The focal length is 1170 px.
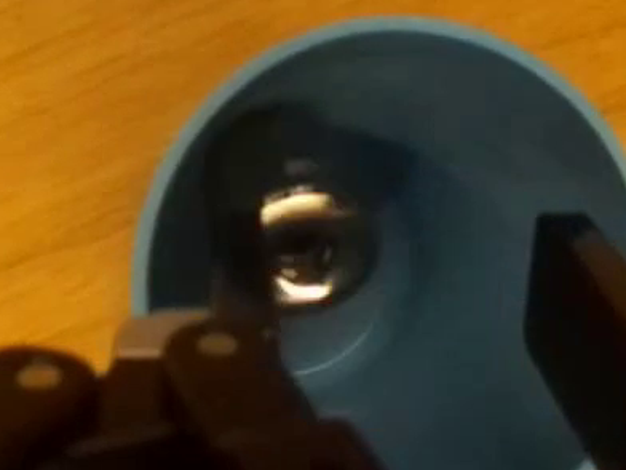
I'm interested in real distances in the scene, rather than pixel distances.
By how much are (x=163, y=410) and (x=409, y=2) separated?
0.508 ft

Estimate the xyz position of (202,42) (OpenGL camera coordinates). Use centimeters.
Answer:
(-2.4, 4.1, -24.5)

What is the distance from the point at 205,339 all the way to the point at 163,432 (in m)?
0.01

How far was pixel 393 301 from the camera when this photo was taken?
242 millimetres

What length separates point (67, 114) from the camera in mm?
239

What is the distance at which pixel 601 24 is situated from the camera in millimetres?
267

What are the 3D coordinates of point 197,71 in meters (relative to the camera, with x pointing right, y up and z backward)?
(-0.025, 0.035, -0.245)

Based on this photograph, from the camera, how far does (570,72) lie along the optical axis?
265 millimetres

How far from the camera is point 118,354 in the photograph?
0.13 metres

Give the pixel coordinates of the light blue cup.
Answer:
[492, 131]

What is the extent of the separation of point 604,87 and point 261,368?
0.17 meters

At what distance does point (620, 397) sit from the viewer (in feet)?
0.46

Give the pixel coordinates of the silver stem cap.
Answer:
(321,259)

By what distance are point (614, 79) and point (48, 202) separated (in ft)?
0.42

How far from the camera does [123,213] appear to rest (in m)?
0.24

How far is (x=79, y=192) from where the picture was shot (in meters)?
0.24
